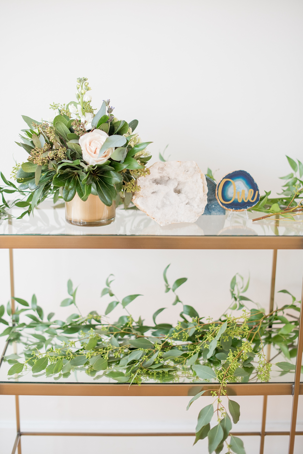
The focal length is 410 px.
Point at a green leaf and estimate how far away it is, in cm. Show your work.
Location: (103, 192)
Edges: (96, 178), (110, 206)
Apparent size = √((110 − 96)² + (206 − 178)²) = 31 px
Real size ≈ 6.0 cm
Depth = focal length × real size / apparent size = 410 × 6.0 / 31 = 79.4 cm
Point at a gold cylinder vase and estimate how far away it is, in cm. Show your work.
Location: (89, 212)
Edges: (65, 210), (115, 213)
Apparent size = √((115 − 65)² + (213 − 210)²) = 50 px
Real size ≈ 10.3 cm
Depth = focal length × real size / apparent size = 410 × 10.3 / 50 = 84.5 cm
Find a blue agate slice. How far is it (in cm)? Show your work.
Location: (237, 191)
Edges: (215, 193), (258, 189)
Apparent size = √((258 − 215)² + (193 − 189)²) = 43 px
Real size ≈ 9.1 cm
Depth = focal length × real size / apparent size = 410 × 9.1 / 43 = 86.8 cm
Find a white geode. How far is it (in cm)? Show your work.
Location: (172, 192)
Edges: (132, 199), (206, 186)
Apparent size = √((206 − 132)² + (199 − 186)²) = 75 px
Real size ≈ 16.0 cm
Depth = focal length × real size / apparent size = 410 × 16.0 / 75 = 87.5 cm
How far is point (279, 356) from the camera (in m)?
0.999
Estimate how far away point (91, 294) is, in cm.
117.9
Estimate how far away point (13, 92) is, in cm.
105.2
